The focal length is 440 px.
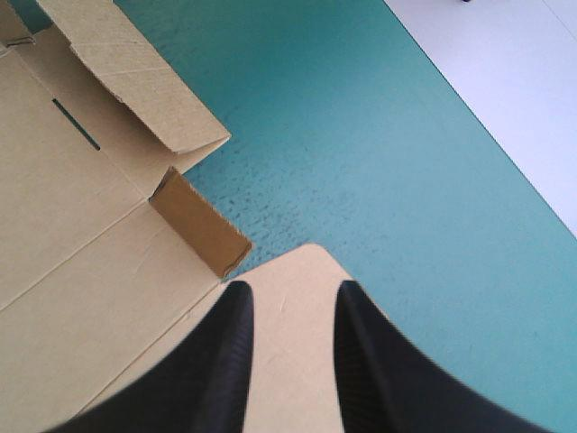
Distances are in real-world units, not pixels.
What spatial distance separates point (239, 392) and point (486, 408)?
5.1cm

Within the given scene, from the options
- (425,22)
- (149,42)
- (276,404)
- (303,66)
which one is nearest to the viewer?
(276,404)

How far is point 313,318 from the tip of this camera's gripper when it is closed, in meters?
0.309

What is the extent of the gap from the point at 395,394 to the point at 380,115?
465 millimetres

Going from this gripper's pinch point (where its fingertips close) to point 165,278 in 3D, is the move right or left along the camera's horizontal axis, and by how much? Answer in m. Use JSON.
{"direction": "left", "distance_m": 0.107}

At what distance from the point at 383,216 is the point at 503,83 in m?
0.276

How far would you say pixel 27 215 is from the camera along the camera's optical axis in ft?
1.203

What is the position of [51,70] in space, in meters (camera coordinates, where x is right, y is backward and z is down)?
(-0.211, -0.403, -0.112)

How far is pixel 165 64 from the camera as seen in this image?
43.1cm

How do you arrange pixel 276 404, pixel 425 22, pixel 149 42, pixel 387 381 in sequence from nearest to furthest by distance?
pixel 387 381, pixel 276 404, pixel 149 42, pixel 425 22

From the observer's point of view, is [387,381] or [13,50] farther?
[13,50]

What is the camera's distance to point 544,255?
1.730 feet

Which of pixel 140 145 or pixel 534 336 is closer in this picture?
pixel 140 145

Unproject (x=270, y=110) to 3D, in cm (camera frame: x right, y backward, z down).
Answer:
(-1.8, -46.6, -8.9)

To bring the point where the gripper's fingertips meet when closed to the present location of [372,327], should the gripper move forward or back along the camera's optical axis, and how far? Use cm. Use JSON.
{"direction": "back", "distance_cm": 3.0}

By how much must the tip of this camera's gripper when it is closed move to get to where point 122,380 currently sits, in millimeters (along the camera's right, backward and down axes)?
(-133, -234, 114)

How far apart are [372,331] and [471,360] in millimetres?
429

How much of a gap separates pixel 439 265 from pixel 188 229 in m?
0.268

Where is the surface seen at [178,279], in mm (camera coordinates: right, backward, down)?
(-96, -390, 73)

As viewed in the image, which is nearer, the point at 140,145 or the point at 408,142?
the point at 140,145

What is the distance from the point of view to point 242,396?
104mm

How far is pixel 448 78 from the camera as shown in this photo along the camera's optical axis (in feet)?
1.847

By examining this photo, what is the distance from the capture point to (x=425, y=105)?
53.4cm

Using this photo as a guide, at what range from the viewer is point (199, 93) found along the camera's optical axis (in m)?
0.445

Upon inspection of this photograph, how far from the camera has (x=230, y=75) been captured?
46.1cm

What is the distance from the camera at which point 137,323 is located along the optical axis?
37.1cm

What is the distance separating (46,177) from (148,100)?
0.351 ft
